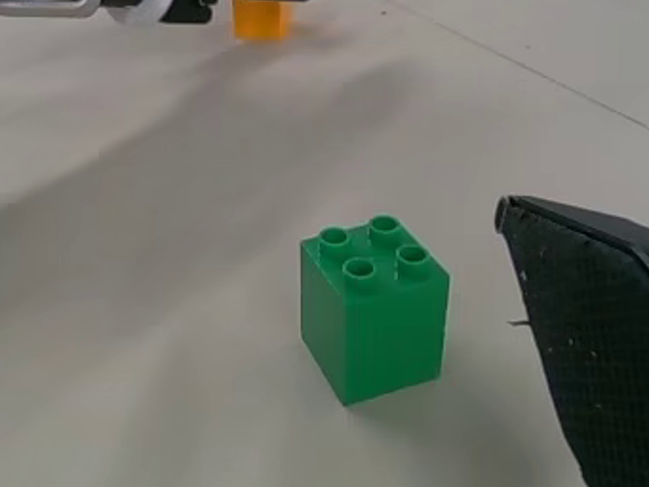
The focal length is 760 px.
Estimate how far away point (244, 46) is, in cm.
46.1
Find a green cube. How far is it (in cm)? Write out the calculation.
Position in the image: (375, 288)
Endpoints: (374, 219), (374, 396)
Span in pixels = 396 − 219 = 177 px
Physical span ≈ 4.9 cm
Depth = focal length × physical span / span in pixels = 760 × 4.9 / 177 = 21.0 cm
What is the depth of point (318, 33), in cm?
47.3
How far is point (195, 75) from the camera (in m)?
0.429
